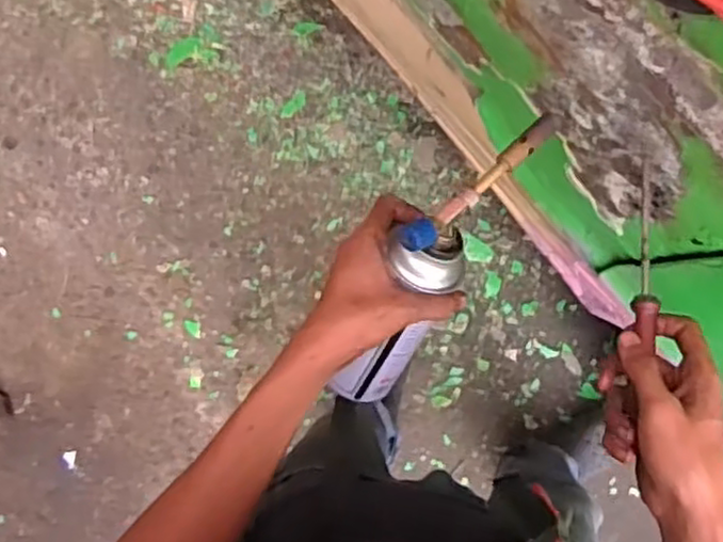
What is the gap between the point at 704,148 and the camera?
20.06 inches

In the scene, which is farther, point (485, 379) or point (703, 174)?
point (485, 379)

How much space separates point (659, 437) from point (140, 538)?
1.067 feet

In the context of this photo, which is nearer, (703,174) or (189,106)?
(703,174)

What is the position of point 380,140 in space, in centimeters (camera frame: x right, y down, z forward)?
(3.4, -24.0, 138.8)

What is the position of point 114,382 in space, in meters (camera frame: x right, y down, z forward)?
(-0.455, 0.206, 1.395)

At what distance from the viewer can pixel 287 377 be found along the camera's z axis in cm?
51.3

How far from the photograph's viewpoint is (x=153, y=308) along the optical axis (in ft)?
4.595

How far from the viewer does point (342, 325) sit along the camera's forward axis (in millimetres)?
520

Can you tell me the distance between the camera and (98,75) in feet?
4.537

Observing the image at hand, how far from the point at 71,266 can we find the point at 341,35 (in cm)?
65.6

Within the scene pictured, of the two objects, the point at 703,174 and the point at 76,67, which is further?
the point at 76,67

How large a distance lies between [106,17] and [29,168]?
310 mm

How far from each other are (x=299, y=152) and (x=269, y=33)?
22.4cm

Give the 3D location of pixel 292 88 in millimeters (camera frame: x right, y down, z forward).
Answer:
(-126, -336, 1388)

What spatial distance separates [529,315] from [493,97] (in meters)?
0.692

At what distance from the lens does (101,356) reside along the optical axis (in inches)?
55.19

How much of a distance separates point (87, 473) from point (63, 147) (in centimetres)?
60.0

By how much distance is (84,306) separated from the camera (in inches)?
55.57

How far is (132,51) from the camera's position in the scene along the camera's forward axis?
138.8 centimetres

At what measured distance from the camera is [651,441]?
47.0 centimetres
